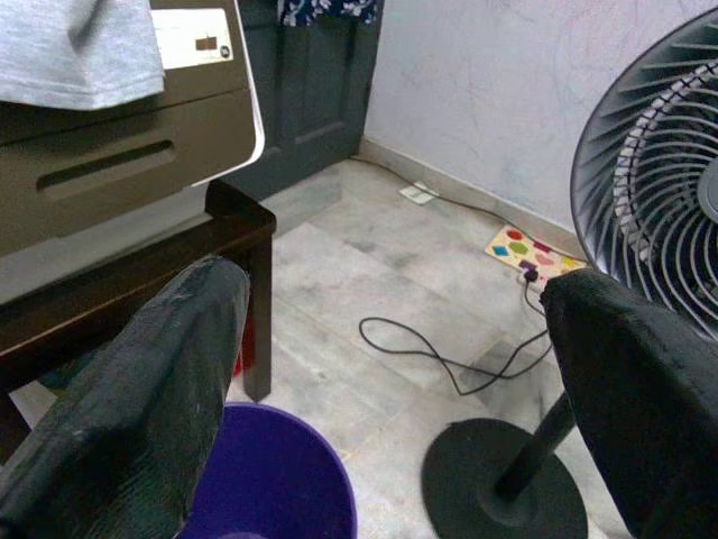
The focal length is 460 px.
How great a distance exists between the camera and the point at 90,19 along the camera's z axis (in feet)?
1.120

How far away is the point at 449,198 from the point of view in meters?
1.528

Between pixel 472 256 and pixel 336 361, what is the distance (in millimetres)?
553

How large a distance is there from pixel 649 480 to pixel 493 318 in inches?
43.93

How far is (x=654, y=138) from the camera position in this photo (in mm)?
365

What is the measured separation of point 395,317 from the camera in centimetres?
110.1

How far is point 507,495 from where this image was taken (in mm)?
778

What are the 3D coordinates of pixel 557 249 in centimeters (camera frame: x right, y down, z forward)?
(61.7, -4.4, 137.9)

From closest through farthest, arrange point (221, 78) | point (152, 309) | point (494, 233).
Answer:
point (152, 309)
point (221, 78)
point (494, 233)

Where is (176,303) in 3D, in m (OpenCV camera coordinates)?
(-0.029, 0.006, 0.073)

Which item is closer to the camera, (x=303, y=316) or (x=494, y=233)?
(x=303, y=316)

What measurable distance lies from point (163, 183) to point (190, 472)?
0.434 metres

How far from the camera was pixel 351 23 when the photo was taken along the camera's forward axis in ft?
4.282

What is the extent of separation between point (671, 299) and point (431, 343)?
0.701 metres

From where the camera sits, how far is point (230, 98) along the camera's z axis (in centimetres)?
49.6

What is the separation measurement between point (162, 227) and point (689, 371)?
59.3 centimetres

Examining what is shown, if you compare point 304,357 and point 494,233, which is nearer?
point 304,357

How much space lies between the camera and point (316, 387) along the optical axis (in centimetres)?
92.9

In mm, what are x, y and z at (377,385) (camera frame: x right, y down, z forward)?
(47, 255, 952)

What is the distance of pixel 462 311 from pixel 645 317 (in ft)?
3.605

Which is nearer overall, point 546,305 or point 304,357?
point 546,305

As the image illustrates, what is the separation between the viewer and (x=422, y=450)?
0.859 metres

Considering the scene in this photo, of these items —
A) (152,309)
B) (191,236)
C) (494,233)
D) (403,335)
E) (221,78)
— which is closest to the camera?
(152,309)
